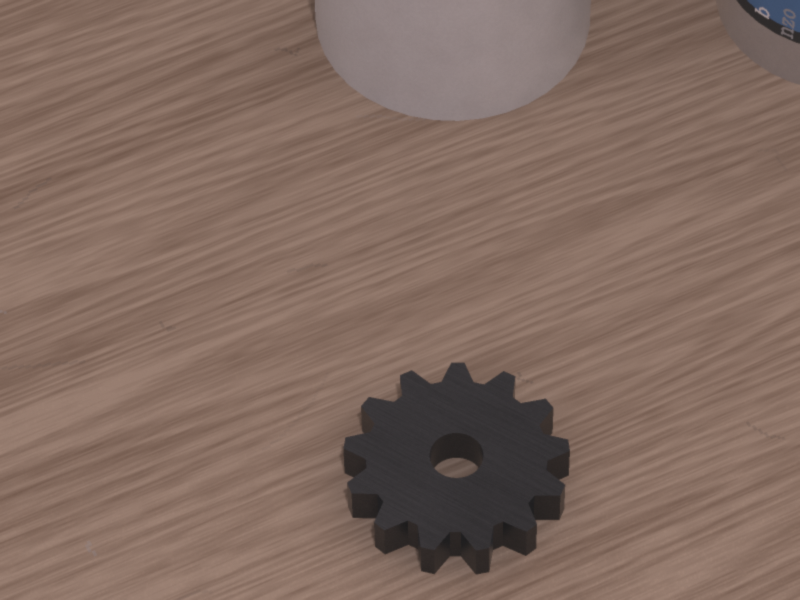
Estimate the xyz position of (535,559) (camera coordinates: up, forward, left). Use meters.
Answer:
(-0.058, 0.754, -0.030)

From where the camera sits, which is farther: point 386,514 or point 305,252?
point 305,252

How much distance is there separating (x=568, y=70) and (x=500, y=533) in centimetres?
13.9

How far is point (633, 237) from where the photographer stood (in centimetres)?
80.7

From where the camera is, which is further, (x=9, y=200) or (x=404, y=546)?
(x=9, y=200)

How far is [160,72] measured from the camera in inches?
33.04

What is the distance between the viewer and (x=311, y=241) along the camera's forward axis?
2.649 feet

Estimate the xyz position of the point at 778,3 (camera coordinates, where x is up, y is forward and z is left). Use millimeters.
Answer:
(71, 815, -91)

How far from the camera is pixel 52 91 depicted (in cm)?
83.6

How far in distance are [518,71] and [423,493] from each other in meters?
0.121

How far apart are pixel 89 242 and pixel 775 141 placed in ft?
0.549

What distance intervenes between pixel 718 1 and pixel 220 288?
149 mm

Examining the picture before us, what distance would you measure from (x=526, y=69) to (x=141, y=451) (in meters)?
0.136

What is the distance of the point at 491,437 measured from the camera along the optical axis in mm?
761

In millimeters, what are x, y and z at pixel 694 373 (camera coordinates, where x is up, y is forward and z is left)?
(-17, 783, -68)

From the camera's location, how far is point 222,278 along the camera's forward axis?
31.54 inches

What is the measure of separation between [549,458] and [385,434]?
37mm

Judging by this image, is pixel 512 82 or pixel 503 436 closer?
pixel 503 436

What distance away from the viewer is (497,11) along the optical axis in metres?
0.799

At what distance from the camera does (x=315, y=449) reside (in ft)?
2.533

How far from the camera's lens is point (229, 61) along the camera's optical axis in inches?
33.11
